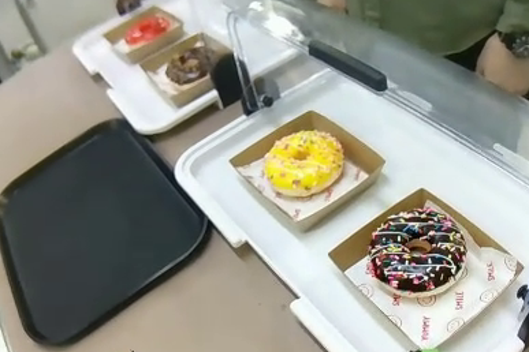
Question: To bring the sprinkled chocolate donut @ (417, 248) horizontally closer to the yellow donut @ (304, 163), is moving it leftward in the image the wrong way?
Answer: No.

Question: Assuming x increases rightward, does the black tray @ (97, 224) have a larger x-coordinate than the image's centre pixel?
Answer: No.

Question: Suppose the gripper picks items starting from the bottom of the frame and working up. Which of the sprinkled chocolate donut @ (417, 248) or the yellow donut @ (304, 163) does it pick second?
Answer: The yellow donut.

